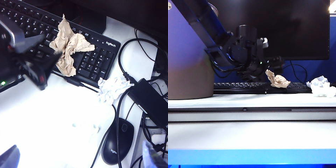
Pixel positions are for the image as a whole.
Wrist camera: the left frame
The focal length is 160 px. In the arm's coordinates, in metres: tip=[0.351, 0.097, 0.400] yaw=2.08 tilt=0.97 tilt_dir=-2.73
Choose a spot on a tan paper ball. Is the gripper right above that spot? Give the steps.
Tan paper ball: at (69, 46)
Spot straight below the gripper: (74, 152)
Gap right in the picture ≈ -0.033 m
Gap up in the picture ≈ 0.244 m
Picture right, in the arm's axes = (cos(yaw), sin(yaw)) = (cos(2.08), sin(2.08)) = (-0.487, 0.873)
Picture up, in the arm's axes = (-sin(yaw), cos(yaw)) = (-0.873, -0.487)
Move = gap right × picture right + gap up × picture up = -0.033 × (-0.487, 0.873) + 0.244 × (-0.873, -0.487) = (-0.197, -0.148) m
Target = tip + move = (0.351, 0.097) + (-0.197, -0.148) = (0.154, -0.051) m
Length of the move = √((-0.197)² + (-0.148)²) = 0.246 m
Lined up (within 0.02 m)? 0.246 ≥ 0.02, so no
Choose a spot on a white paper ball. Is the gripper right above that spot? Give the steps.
White paper ball: at (112, 88)
Spot straight below the gripper: (74, 152)
Gap right in the picture ≈ 0.085 m
Gap up in the picture ≈ 0.151 m
Picture right, in the arm's axes = (cos(yaw), sin(yaw)) = (cos(2.08), sin(2.08)) = (-0.487, 0.873)
Picture up, in the arm's axes = (-sin(yaw), cos(yaw)) = (-0.873, -0.487)
Move = gap right × picture right + gap up × picture up = 0.085 × (-0.487, 0.873) + 0.151 × (-0.873, -0.487) = (-0.173, 0.001) m
Target = tip + move = (0.351, 0.097) + (-0.173, 0.001) = (0.178, 0.098) m
Length of the move = √((-0.173)² + 0.001²) = 0.173 m
Lined up (within 0.02 m)? 0.173 ≥ 0.02, so no
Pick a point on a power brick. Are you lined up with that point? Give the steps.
Power brick: at (151, 102)
Spot straight below the gripper: (74, 152)
Gap right in the picture ≈ 0.194 m
Gap up in the picture ≈ 0.126 m
Picture right, in the arm's axes = (cos(yaw), sin(yaw)) = (cos(2.08), sin(2.08)) = (-0.487, 0.873)
Picture up, in the arm's axes = (-sin(yaw), cos(yaw)) = (-0.873, -0.487)
Move = gap right × picture right + gap up × picture up = 0.194 × (-0.487, 0.873) + 0.126 × (-0.873, -0.487) = (-0.204, 0.108) m
Target = tip + move = (0.351, 0.097) + (-0.204, 0.108) = (0.147, 0.205) m
Length of the move = √((-0.204)² + 0.108²) = 0.231 m
Lined up (within 0.02 m)? 0.231 ≥ 0.02, so no
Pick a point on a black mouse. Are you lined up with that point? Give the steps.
Black mouse: at (118, 140)
Spot straight below the gripper: (74, 152)
Gap right in the picture ≈ 0.097 m
Gap up in the picture ≈ 0.026 m
Picture right, in the arm's axes = (cos(yaw), sin(yaw)) = (cos(2.08), sin(2.08)) = (-0.487, 0.873)
Picture up, in the arm's axes = (-sin(yaw), cos(yaw)) = (-0.873, -0.487)
Move = gap right × picture right + gap up × picture up = 0.097 × (-0.487, 0.873) + 0.026 × (-0.873, -0.487) = (-0.070, 0.072) m
Target = tip + move = (0.351, 0.097) + (-0.070, 0.072) = (0.281, 0.169) m
Length of the move = √((-0.070)² + 0.072²) = 0.100 m
Lined up (within 0.02 m)? 0.100 ≥ 0.02, so no
